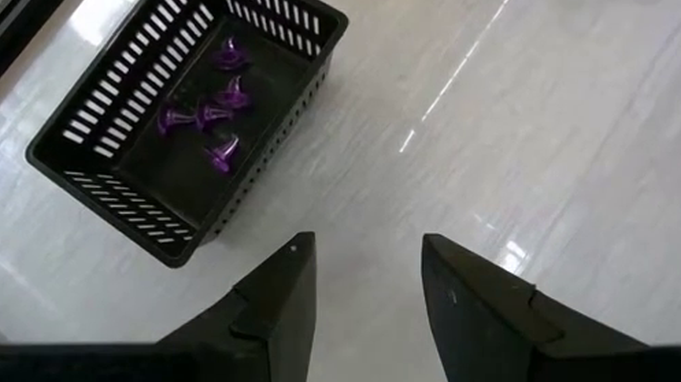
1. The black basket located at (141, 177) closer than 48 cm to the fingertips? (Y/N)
Y.
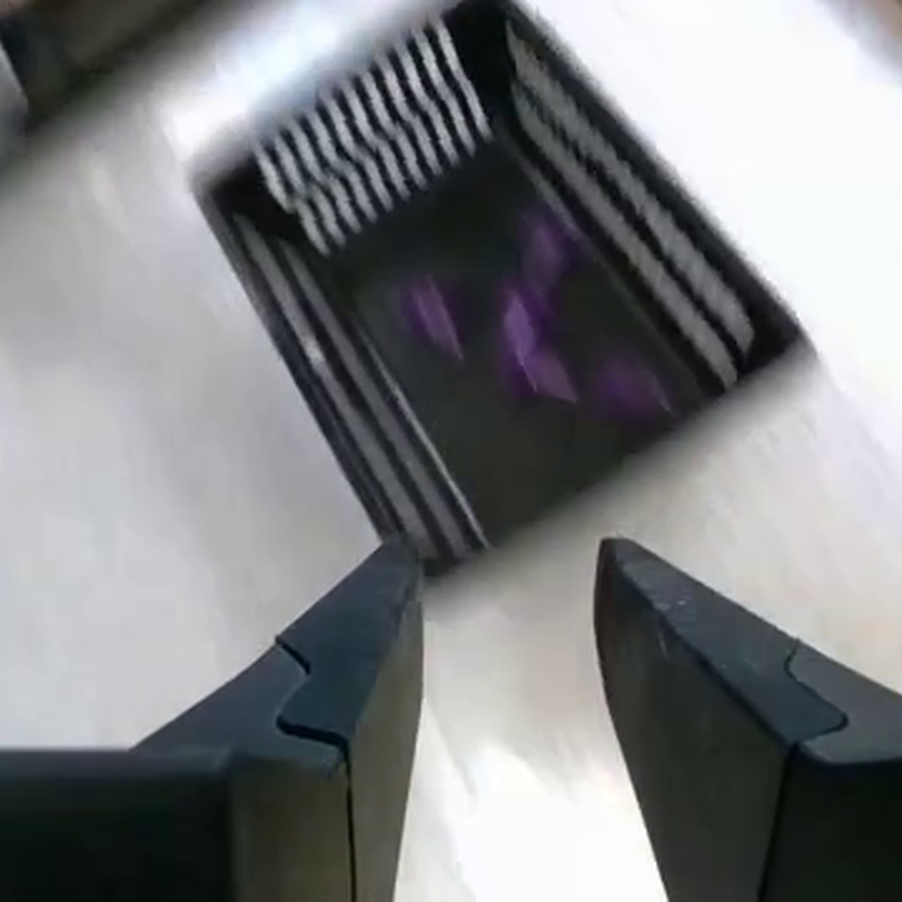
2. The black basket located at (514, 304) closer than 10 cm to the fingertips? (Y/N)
N.
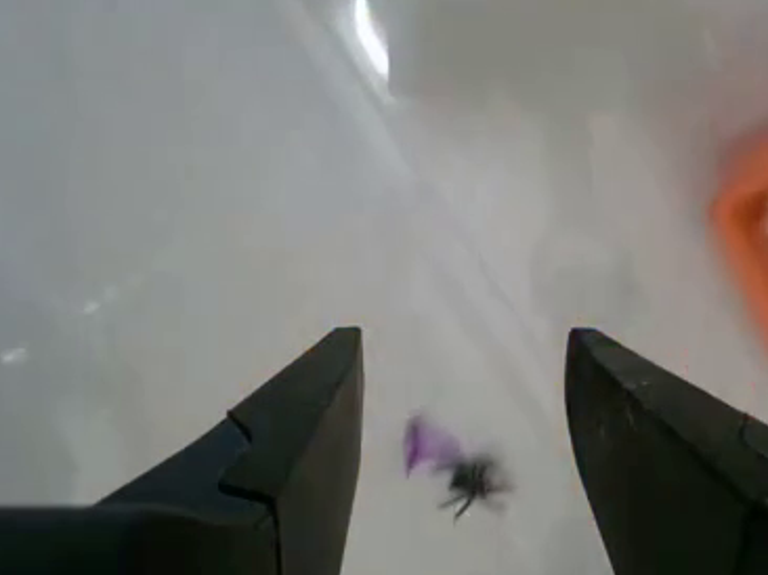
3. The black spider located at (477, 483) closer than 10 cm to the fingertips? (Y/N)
N.
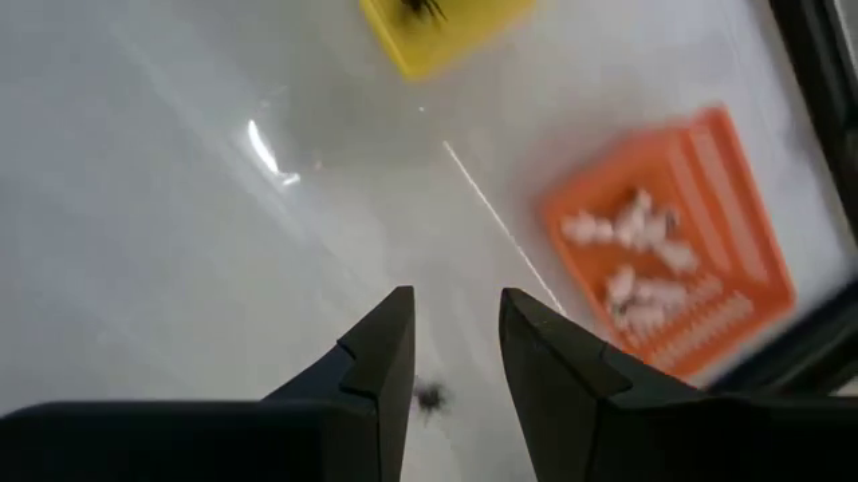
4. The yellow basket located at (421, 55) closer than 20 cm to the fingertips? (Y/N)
Y.
